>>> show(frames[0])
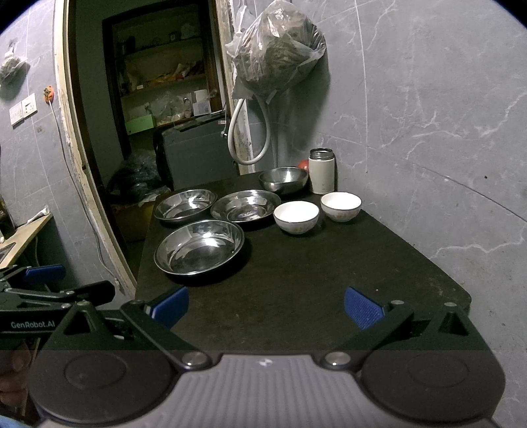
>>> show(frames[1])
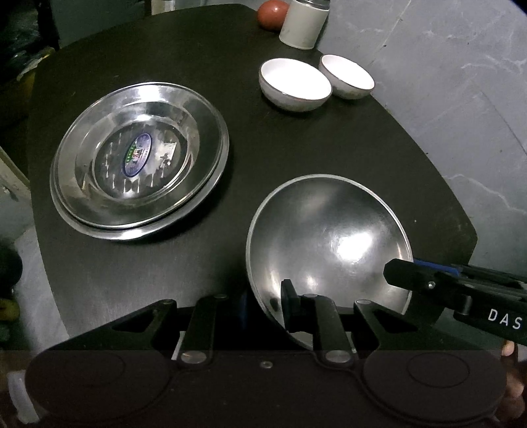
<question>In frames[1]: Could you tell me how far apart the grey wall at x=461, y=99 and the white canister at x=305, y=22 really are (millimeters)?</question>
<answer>269 mm</answer>
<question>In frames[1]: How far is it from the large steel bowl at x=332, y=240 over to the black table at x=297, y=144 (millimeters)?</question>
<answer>118 mm</answer>
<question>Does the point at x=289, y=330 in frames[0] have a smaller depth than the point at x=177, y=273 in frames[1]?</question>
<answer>no</answer>
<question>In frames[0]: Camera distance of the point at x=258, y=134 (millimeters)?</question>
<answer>954 mm</answer>
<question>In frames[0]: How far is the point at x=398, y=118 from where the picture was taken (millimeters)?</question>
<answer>341 mm</answer>
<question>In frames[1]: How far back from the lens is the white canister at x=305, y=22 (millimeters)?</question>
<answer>298 mm</answer>
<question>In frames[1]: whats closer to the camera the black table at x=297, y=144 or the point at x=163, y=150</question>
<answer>the point at x=163, y=150</answer>
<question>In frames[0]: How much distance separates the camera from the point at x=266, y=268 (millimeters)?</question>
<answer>388 mm</answer>
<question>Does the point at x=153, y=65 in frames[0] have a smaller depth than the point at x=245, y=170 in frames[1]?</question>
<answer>no</answer>
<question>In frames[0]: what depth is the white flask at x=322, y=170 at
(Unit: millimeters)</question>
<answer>572 mm</answer>
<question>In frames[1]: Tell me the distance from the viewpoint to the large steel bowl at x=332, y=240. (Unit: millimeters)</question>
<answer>187 mm</answer>
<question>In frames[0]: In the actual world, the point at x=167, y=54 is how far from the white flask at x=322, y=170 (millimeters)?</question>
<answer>1920 mm</answer>
